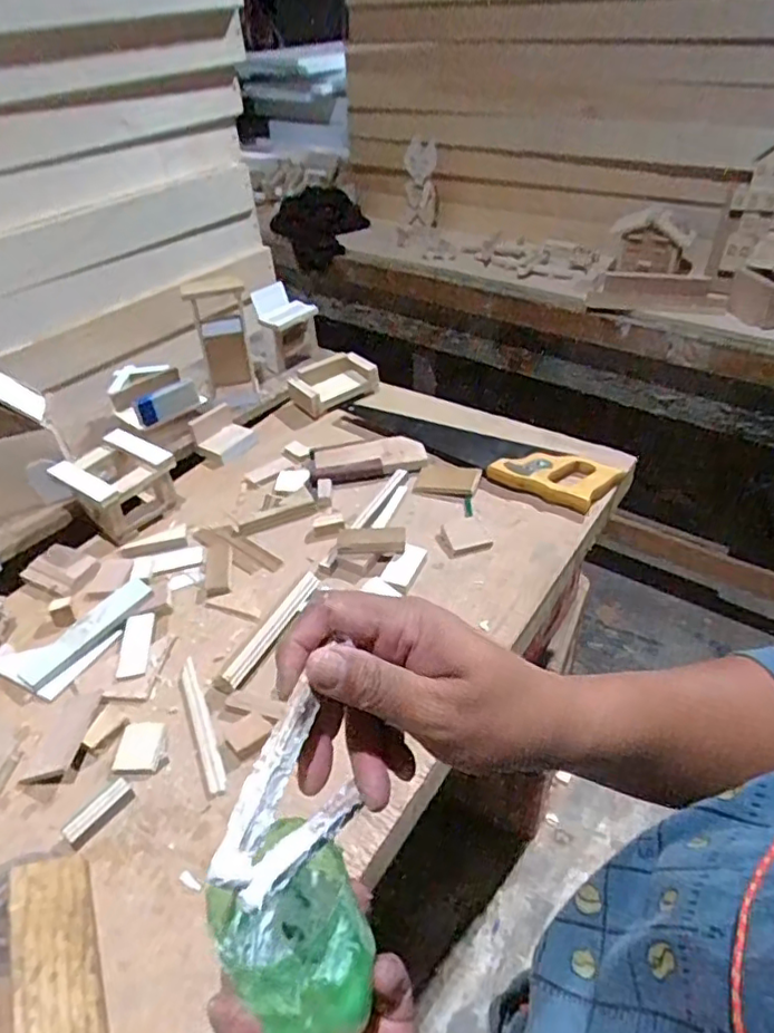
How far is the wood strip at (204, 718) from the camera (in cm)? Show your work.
Endpoints: (186, 659), (218, 795)
True size: about 13.2 cm
Size in the image = sqrt((218 - 186)^2 + (795 - 659)^2) = 140 px
Focal length: about 650 px
Distance from the camera = focal length * true size / size in the image = 650 * 13.2 / 140 = 61.3 cm
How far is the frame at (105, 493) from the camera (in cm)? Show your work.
Endpoints: (64, 460), (134, 537)
True size: about 13.4 cm
Size in the image = sqrt((134 - 64)^2 + (537 - 460)^2) = 104 px
Distance from the camera = focal length * true size / size in the image = 650 * 13.4 / 104 = 83.8 cm
